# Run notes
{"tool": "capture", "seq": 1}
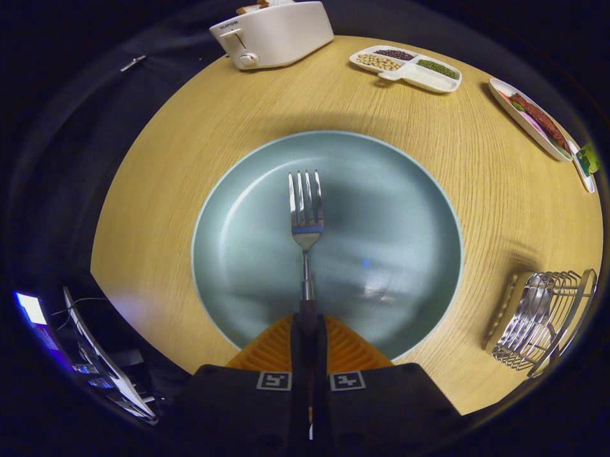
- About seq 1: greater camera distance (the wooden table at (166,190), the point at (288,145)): wooden table at (166,190)
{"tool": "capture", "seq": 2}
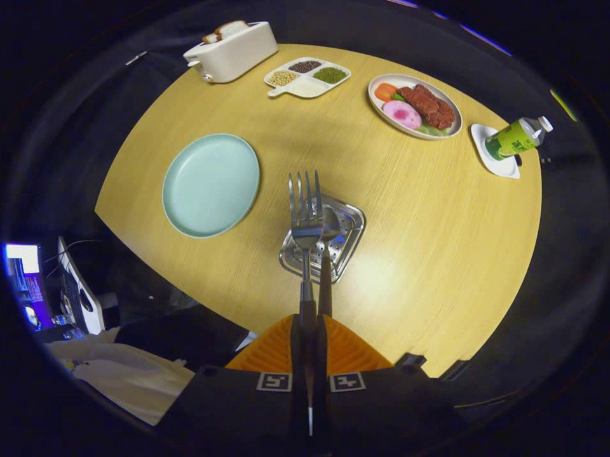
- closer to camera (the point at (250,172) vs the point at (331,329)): point at (331,329)
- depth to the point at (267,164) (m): 0.335
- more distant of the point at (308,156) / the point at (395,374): point at (308,156)
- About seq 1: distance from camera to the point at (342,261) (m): 0.147
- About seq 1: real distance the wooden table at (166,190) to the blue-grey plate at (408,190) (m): 0.258
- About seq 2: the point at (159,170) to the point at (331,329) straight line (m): 0.474
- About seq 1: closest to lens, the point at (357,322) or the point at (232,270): point at (357,322)
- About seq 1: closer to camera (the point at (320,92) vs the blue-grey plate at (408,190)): blue-grey plate at (408,190)
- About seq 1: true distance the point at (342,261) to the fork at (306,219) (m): 0.044
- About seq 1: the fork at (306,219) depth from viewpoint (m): 0.155
